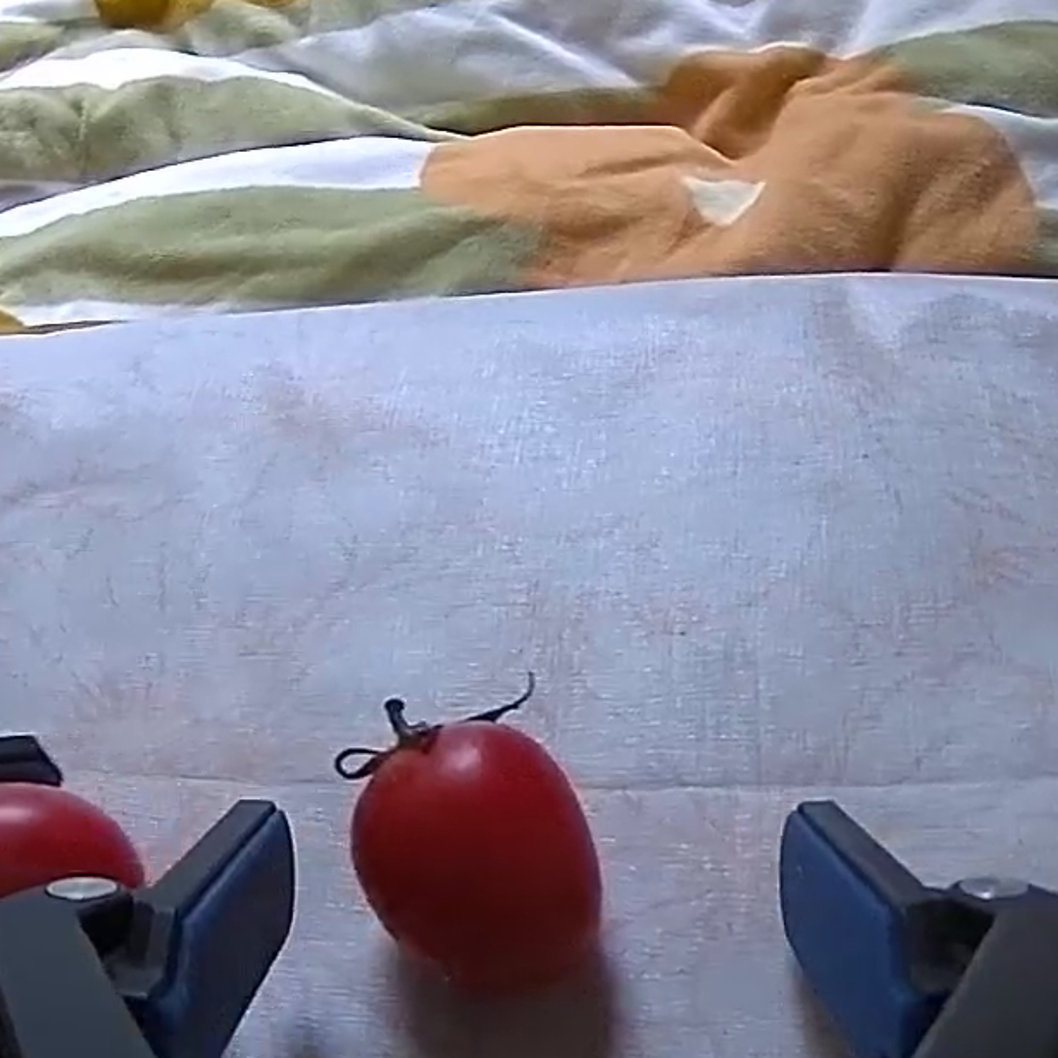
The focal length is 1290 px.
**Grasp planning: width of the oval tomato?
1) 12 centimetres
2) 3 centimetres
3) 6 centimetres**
2)

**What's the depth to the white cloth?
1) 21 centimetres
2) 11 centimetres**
1)

